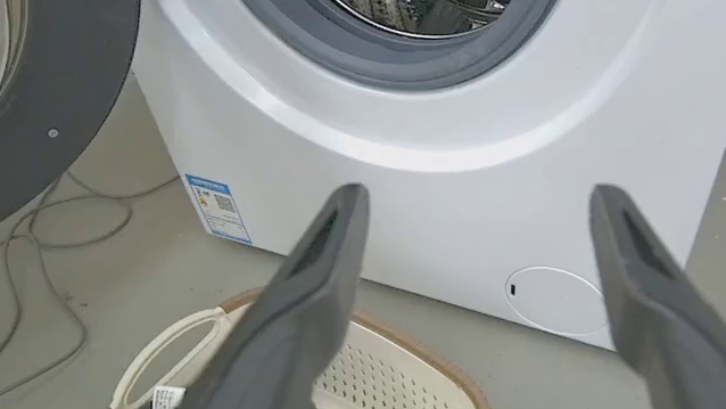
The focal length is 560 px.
distance camera to the surface at (572,319): 59 cm
proximity winner the door at (83,48) vs the surface at (199,87): The door at (83,48)
the surface at (610,152) camera range: 43 cm
dist the surface at (626,34) to the door at (83,48): 46 cm
camera proximity the surface at (476,278) vs the surface at (133,179): The surface at (476,278)
the surface at (626,34) z distance from camera: 38 cm
range to the surface at (141,124): 117 cm
